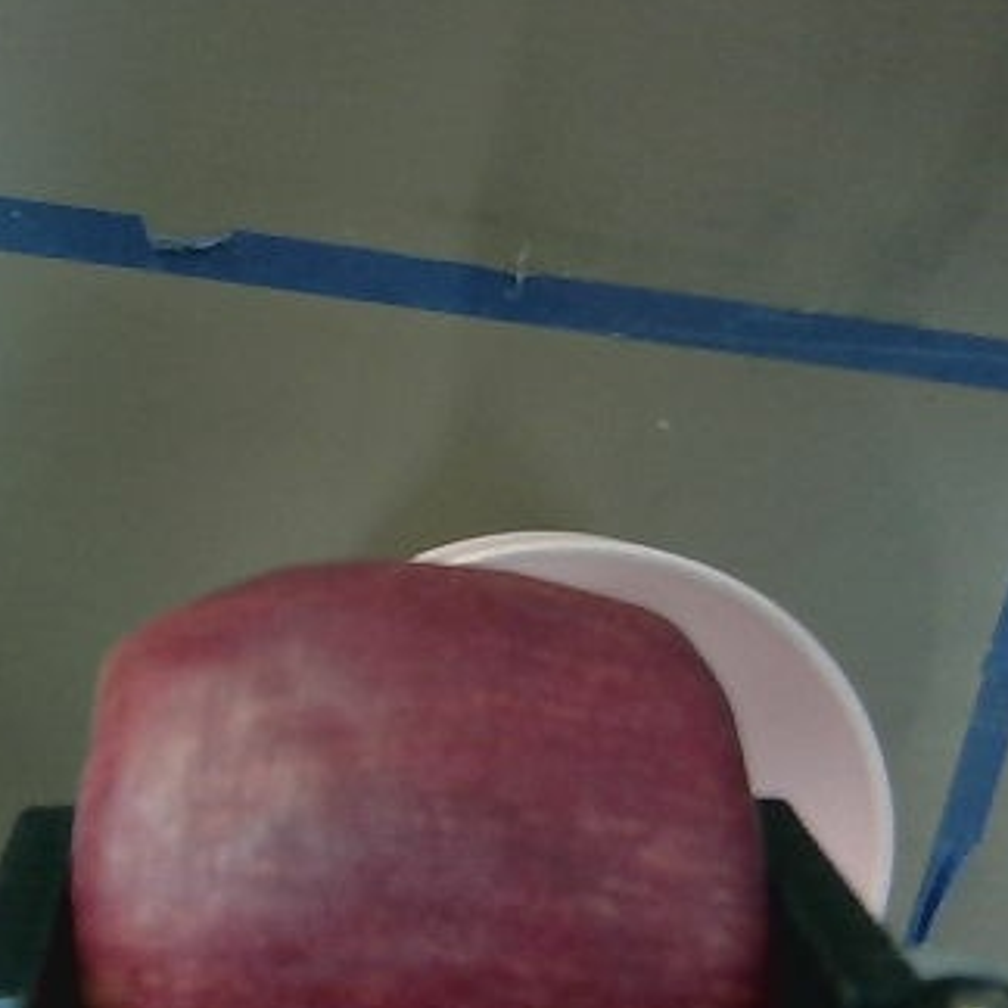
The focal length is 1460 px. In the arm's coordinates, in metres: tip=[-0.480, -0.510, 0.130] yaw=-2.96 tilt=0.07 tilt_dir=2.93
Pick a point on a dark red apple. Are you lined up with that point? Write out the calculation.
Dark red apple: at (418, 891)
Going straight down, the gripper lands at: (400, 880)
Gap right in the image ≈ -0.002 m
Gap up in the image ≈ 0.017 m
Image right, in the arm's axes = (cos(yaw), sin(yaw)) = (cos(-2.96), sin(-2.96)) = (-0.984, -0.181)
Image up, in the arm's axes = (-sin(yaw), cos(yaw)) = (0.181, -0.984)
Move = gap right * image right + gap up * image up = -0.002 * (-0.984, -0.181) + 0.017 * (0.181, -0.984) = (0.005, -0.016) m
Goal = tip + move = (-0.480, -0.510) + (0.005, -0.016) = (-0.475, -0.526) m
Length of the move = sqrt(0.005^2 + (-0.016)^2) = 0.017 m
Lined up (within 0.02 m)? 0.017 < 0.02, so yes
